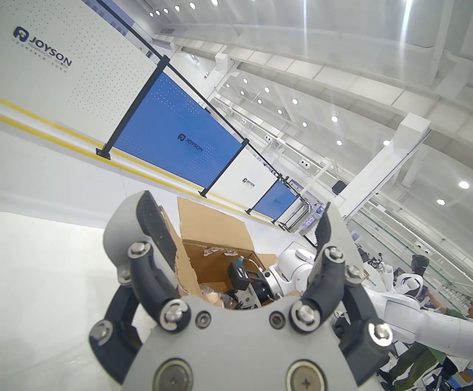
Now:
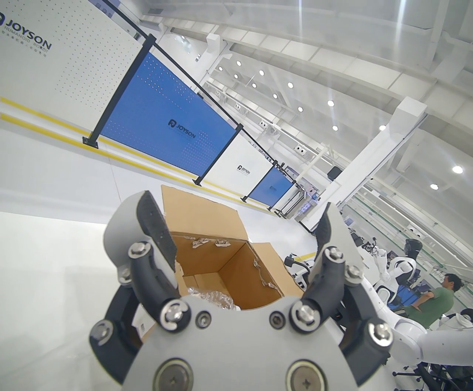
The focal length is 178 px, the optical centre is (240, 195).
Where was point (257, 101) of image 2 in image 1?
[262, 116]
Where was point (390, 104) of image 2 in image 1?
[393, 120]
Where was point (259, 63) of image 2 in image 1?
[265, 80]
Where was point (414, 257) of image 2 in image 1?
[421, 273]
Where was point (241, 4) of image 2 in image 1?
[248, 26]
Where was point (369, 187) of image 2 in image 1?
[374, 202]
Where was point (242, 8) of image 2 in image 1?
[249, 30]
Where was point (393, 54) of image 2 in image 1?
[396, 72]
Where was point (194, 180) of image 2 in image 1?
[200, 192]
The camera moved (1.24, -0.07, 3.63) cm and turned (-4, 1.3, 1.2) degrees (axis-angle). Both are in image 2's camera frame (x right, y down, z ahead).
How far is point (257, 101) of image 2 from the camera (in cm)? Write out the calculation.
Same point in image 1: (262, 116)
Lens distortion: small
With the camera's turn undone = (262, 116) rotated by (4, -1.3, -1.2) degrees = (257, 100)
Disparity in y = 100 - 101 = -1 px, too small to triangulate
Depth by eye ≈ 914.7 cm
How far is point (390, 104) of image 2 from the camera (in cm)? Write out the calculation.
Same point in image 1: (393, 120)
Lens distortion: too large to triangulate
Depth by eye ≈ 630.7 cm
